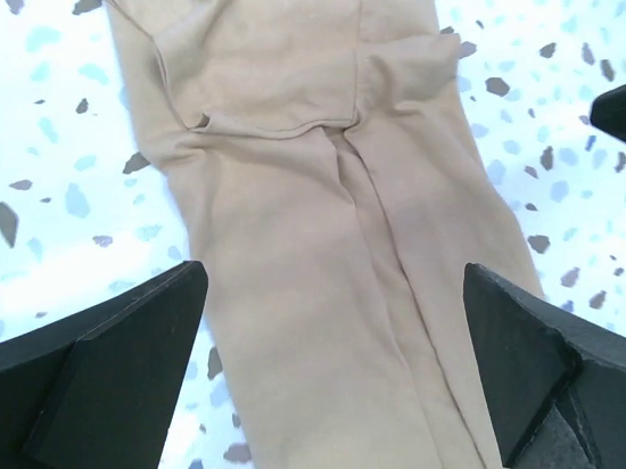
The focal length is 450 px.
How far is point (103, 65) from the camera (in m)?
0.278
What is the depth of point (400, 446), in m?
0.294
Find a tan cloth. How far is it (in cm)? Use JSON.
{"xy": [288, 62], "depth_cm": 30.9}
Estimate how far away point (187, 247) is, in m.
0.278
